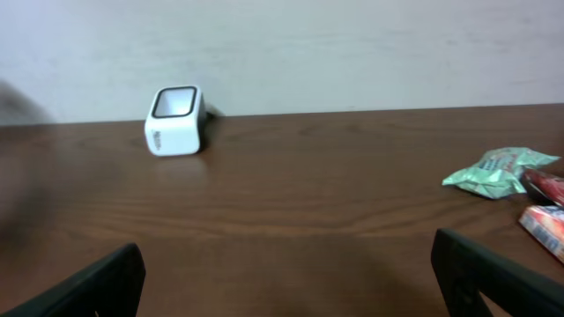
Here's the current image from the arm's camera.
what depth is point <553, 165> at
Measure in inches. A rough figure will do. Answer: Approximately 16 in.
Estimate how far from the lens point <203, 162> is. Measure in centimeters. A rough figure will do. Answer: 47 cm or so.
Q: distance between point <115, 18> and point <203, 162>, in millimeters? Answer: Straight line: 314 mm.
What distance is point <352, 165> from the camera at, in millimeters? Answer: That's 436 mm.
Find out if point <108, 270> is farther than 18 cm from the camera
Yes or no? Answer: No
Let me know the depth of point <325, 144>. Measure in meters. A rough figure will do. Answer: It's about 0.50 m away.
